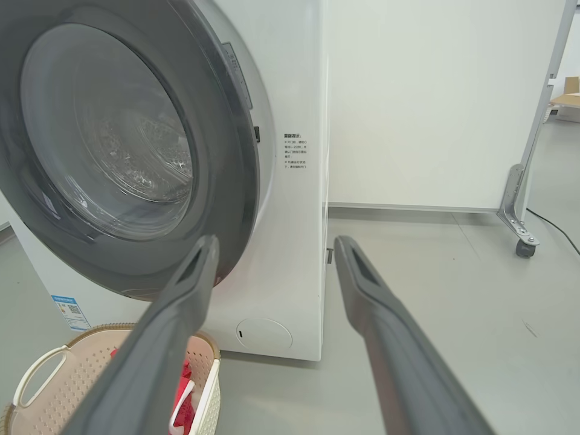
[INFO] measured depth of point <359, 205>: 1.05 meters
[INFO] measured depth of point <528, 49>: 0.76 meters
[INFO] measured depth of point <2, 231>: 1.01 meters
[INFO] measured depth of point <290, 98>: 0.34 meters
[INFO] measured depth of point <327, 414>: 0.50 meters
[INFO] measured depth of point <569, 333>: 0.65 meters
